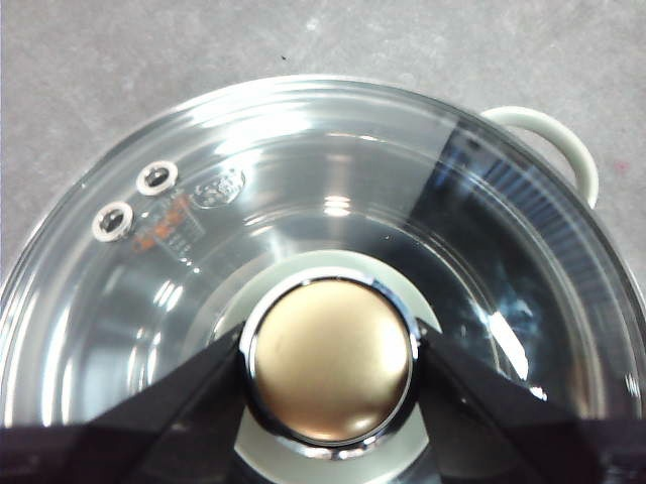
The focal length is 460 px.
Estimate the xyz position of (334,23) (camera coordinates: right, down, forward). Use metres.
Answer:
(0.003, -0.184, 0.386)

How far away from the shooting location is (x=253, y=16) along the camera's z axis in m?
0.388

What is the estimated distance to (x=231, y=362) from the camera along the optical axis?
0.117 m

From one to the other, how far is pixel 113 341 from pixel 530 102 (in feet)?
1.112

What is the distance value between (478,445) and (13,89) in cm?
43.1

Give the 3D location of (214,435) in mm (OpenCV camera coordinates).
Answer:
(-29, 48, 114)

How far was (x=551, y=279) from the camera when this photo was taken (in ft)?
0.624

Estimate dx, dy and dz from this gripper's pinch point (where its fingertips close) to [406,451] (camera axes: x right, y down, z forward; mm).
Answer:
(23, 36, 5)

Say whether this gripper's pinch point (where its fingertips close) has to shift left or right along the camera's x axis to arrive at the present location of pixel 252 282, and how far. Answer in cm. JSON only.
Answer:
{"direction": "left", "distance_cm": 2.6}

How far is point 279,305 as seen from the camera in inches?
4.74

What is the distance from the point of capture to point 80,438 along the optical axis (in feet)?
0.247

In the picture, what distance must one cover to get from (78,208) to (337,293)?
0.127 m

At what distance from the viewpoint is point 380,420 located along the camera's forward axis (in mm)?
114

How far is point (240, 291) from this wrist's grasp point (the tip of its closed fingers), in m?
0.042

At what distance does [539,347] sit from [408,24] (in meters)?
0.299

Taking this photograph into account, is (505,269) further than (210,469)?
Yes

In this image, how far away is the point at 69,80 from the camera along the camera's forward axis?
373mm

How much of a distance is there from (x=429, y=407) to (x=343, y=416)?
26mm

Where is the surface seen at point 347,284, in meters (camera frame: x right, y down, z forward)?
(0.005, 0.011, 0.121)

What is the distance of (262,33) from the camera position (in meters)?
0.382

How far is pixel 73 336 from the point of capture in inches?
7.21

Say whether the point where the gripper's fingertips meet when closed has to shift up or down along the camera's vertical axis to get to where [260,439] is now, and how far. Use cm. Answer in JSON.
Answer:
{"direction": "down", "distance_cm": 3.0}

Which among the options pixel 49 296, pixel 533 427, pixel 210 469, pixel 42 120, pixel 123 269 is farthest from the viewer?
pixel 42 120

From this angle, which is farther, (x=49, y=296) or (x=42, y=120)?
(x=42, y=120)

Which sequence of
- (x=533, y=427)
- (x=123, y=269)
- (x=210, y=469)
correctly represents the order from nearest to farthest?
(x=533, y=427), (x=210, y=469), (x=123, y=269)

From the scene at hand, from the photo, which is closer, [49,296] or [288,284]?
[288,284]

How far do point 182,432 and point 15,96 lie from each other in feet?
1.269
